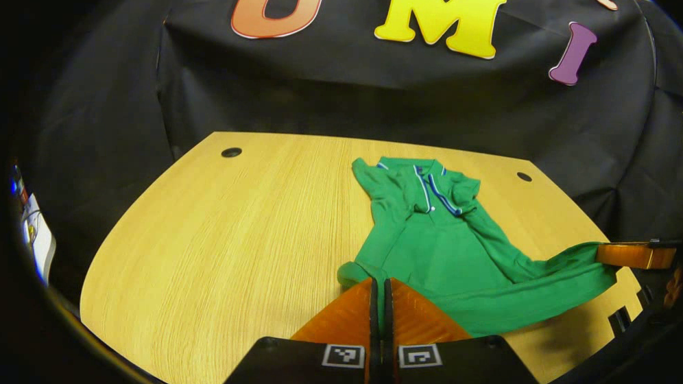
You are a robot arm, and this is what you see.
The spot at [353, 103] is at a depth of 572 mm.
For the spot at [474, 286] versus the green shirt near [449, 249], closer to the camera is the spot at [474, 286].
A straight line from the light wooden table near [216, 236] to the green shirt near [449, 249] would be 378 mm long.
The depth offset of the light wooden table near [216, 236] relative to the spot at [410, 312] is 213 mm.
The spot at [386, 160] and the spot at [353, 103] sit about 215 mm from each other.
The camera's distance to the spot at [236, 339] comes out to 182 mm.
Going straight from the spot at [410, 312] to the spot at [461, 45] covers 664 mm.
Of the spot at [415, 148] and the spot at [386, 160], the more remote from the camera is the spot at [415, 148].
